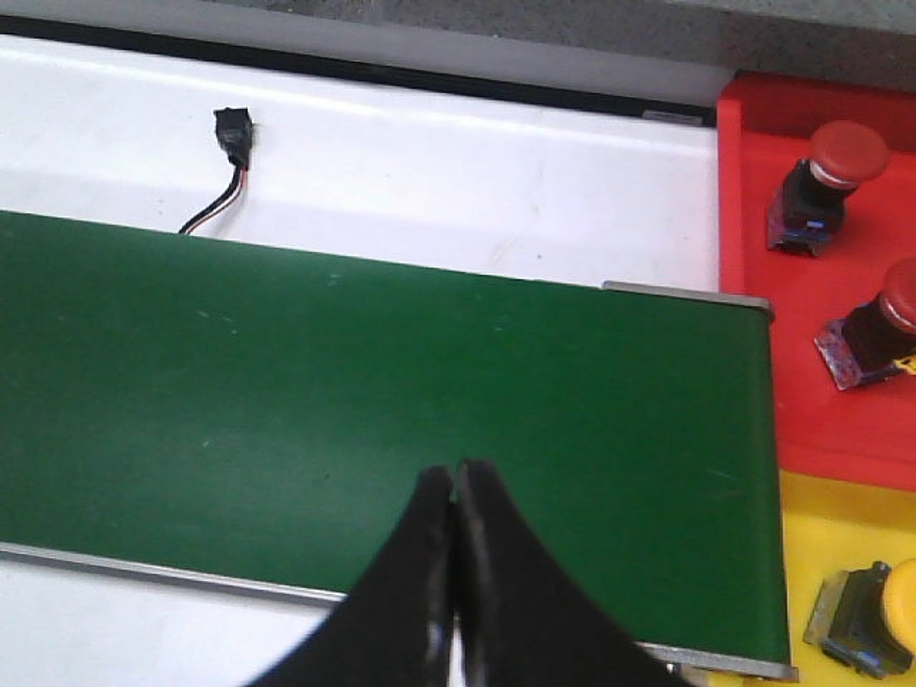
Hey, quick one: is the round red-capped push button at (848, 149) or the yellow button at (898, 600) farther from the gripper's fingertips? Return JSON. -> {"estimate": "round red-capped push button"}
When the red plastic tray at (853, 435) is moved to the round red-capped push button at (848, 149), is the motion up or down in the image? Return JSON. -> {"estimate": "up"}
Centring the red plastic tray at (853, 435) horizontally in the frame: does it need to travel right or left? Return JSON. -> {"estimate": "left"}
